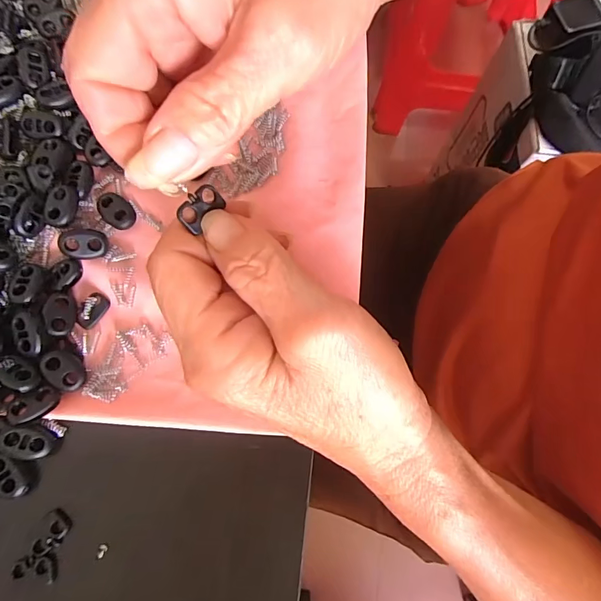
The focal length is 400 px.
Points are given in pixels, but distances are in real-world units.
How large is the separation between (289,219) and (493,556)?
0.17 metres

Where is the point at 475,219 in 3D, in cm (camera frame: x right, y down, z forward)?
(14.3, -6.6, 32.6)

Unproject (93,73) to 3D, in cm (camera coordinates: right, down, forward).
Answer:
(-5.9, -6.5, 11.4)

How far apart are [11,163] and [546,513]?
0.31 m

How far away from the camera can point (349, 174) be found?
215 mm

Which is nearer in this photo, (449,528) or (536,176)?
(449,528)

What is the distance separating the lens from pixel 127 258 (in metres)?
0.20

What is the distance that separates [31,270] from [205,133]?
12.7 centimetres

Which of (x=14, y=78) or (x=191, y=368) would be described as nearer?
(x=191, y=368)

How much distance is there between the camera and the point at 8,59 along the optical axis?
0.708 feet

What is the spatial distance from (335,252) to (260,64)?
10.4 cm

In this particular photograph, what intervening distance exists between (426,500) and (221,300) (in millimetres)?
100

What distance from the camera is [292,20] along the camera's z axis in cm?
11.0

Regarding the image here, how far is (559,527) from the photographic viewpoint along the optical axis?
0.575 ft

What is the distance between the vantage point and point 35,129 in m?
0.21

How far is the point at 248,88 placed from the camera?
0.387 feet

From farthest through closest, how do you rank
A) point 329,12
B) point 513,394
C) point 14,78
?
point 513,394, point 14,78, point 329,12

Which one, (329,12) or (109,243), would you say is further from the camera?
(109,243)

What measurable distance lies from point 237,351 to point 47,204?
0.461 feet

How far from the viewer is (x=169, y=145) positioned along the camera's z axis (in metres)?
0.12

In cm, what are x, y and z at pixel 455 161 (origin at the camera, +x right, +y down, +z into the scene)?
(31.3, -28.1, 80.3)

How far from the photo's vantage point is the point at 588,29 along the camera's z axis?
0.54 m

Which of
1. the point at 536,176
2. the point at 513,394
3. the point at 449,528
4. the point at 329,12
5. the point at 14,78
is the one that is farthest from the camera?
the point at 536,176
